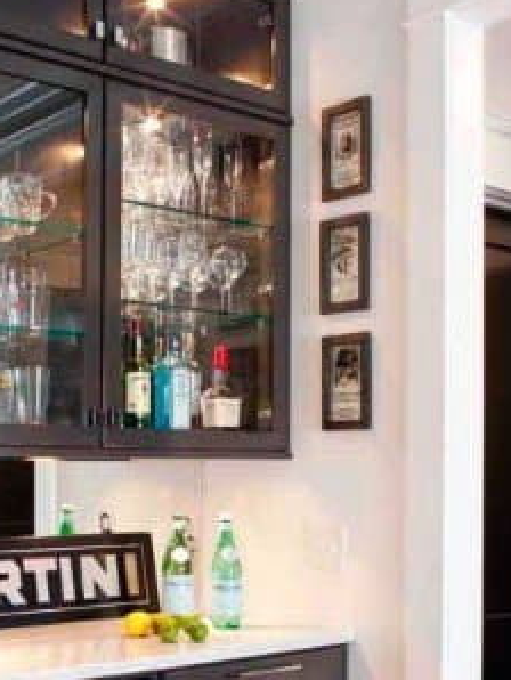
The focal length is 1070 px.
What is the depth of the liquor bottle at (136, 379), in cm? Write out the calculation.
Opposite edges: (139, 316), (139, 427)
True size ≈ 28.6 cm
Apparent size = 427 − 316 = 111 px
Distance = focal length × true size ÷ apparent size = 1070 × 28.6 ÷ 111 = 275.7 cm
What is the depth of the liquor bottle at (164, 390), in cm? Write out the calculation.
Opposite edges: (164, 340), (160, 431)
True size ≈ 23.8 cm
Apparent size = √((164 − 160)² + (431 − 340)²) = 91 px
Distance = focal length × true size ÷ apparent size = 1070 × 23.8 ÷ 91 = 279.8 cm
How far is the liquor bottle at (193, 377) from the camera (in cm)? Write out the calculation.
Opposite edges: (189, 327), (197, 424)
True size ≈ 26.4 cm
Apparent size = √((197 − 189)² + (424 − 327)²) = 97 px
Distance = focal length × true size ÷ apparent size = 1070 × 26.4 ÷ 97 = 291.2 cm
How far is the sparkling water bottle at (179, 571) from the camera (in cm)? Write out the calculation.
Opposite edges: (178, 515), (178, 615)
True size ≈ 28.1 cm
Apparent size = 615 − 515 = 100 px
Distance = focal length × true size ÷ apparent size = 1070 × 28.1 ÷ 100 = 300.7 cm
